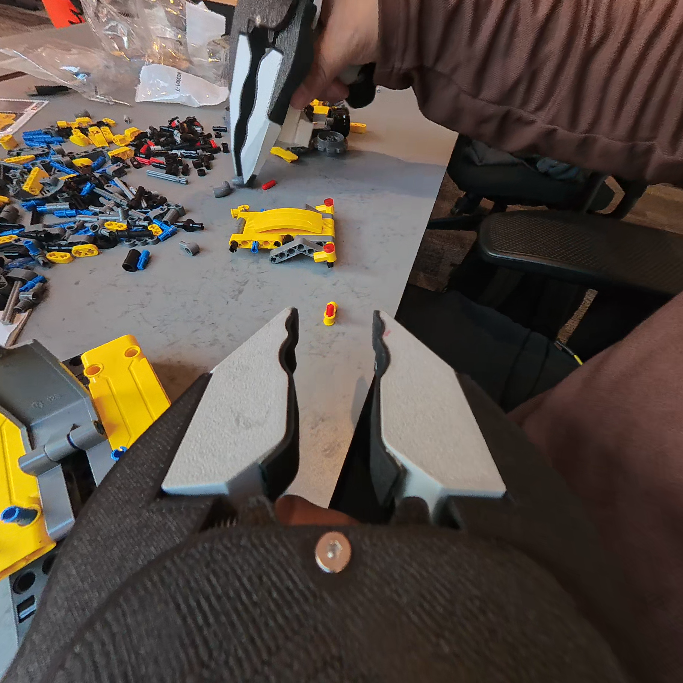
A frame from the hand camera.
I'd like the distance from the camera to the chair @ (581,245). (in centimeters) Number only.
27.1
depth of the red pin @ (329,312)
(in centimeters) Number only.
19.9
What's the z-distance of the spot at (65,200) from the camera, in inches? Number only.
9.7
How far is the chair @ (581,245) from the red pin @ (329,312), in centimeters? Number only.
24.0
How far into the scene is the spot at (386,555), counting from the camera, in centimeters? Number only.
5.0
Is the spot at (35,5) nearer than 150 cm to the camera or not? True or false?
false
